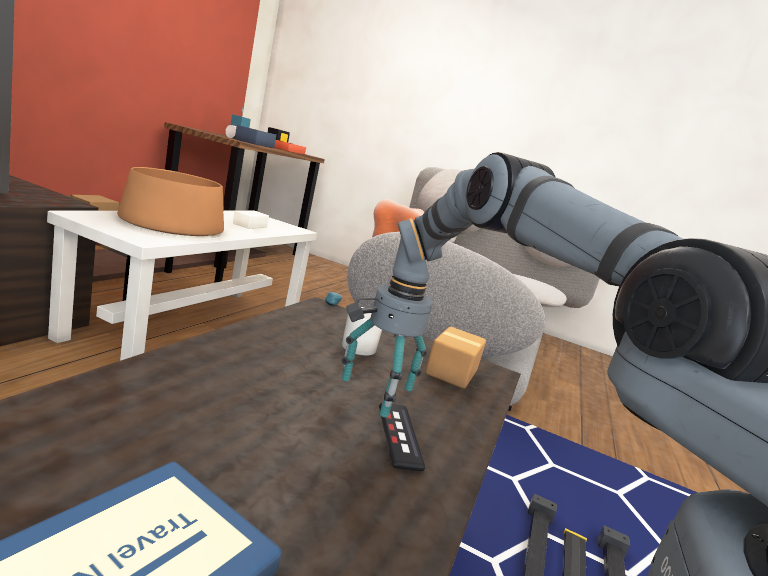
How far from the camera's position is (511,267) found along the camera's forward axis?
9.990 feet

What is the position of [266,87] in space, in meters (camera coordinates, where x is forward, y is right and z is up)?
(3.922, -0.988, 1.686)

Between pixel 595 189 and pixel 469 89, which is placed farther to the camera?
pixel 469 89

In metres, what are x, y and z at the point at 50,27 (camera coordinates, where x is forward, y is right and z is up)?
(2.257, -1.615, 1.261)

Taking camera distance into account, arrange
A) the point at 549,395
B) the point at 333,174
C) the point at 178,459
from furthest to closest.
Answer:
the point at 333,174
the point at 549,395
the point at 178,459

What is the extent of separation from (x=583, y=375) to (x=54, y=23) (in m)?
3.315

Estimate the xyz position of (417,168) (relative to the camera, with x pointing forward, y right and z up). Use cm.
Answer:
(353.2, 25.4, 90.5)

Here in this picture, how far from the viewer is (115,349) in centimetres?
173.3

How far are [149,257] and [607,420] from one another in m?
2.046

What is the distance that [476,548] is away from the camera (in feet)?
3.919

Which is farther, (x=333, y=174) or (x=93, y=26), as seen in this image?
(x=333, y=174)

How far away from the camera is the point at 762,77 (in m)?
2.678

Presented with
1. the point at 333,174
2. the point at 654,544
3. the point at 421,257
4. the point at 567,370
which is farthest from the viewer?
the point at 333,174

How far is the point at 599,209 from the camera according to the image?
0.422 meters

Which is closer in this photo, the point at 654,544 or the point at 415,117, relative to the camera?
the point at 654,544

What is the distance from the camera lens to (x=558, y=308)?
329.6cm

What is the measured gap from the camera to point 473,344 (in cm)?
108.1

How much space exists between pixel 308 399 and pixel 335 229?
3.115 metres

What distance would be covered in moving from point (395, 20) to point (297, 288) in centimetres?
228.4

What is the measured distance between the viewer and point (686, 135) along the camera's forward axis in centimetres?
285.8

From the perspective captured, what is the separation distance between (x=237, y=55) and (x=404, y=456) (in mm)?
3468

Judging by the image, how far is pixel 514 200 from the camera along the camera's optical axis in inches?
20.21

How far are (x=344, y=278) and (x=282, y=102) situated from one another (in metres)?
1.623
